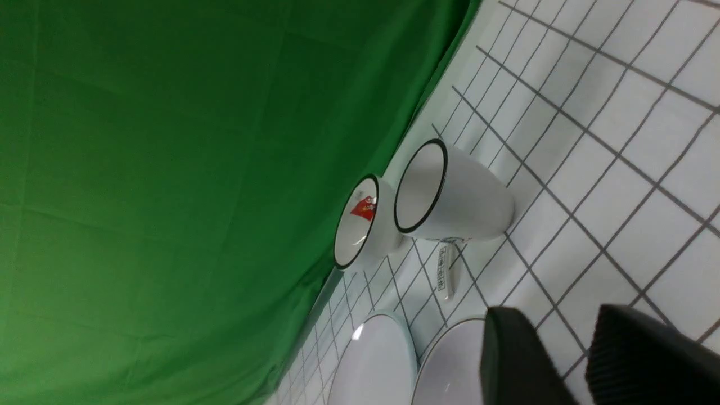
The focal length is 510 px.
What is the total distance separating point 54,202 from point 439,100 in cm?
49.4

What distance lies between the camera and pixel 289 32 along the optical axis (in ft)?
1.887

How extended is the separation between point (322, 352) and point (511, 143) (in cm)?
40.3

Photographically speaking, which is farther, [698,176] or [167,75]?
[167,75]

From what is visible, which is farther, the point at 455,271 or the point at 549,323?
the point at 455,271

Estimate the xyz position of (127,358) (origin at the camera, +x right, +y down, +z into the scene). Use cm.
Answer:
(-37.4, 22.7, 79.1)

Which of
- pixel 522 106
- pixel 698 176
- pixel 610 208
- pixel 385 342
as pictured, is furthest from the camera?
pixel 385 342

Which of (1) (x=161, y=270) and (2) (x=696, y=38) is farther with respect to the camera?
(1) (x=161, y=270)

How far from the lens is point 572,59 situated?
1.336 feet

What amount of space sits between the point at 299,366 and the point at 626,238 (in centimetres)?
57.9

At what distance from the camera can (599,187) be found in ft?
1.100

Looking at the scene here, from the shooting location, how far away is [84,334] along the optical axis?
0.754m

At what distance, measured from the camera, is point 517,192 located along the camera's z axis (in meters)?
0.416

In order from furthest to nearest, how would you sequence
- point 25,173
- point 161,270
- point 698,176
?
point 161,270 > point 25,173 > point 698,176

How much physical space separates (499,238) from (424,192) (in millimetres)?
73

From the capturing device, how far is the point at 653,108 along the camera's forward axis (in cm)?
31.5

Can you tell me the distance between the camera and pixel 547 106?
1.370 feet

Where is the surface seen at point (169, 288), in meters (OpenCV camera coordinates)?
(-0.286, 0.109, 0.732)

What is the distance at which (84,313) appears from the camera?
2.408ft

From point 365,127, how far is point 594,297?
40.8 centimetres

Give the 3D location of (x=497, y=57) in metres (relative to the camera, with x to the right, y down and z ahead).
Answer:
(0.131, -0.158, 0.525)

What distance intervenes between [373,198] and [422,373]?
23.9 cm

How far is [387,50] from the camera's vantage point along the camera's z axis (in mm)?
613
